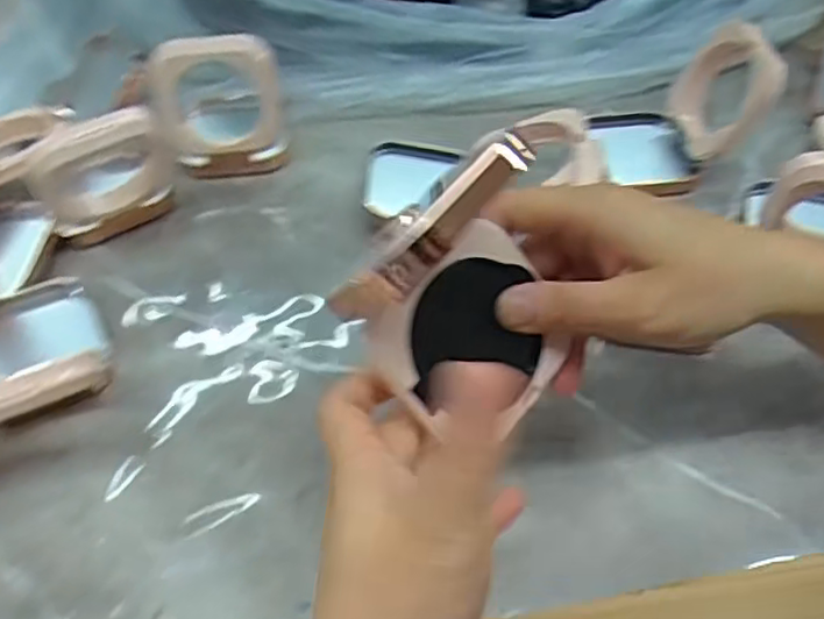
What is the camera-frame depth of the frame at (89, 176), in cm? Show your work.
Edges: (30, 193), (158, 129)
Physical size across the view ≈ 8.6 cm
Size in pixels = √((158 - 30)² + (193 - 129)²) = 143 px
Focal length ≈ 760 px
Distance = focal length · physical size / size in pixels = 760 · 8.6 / 143 = 45.7 cm
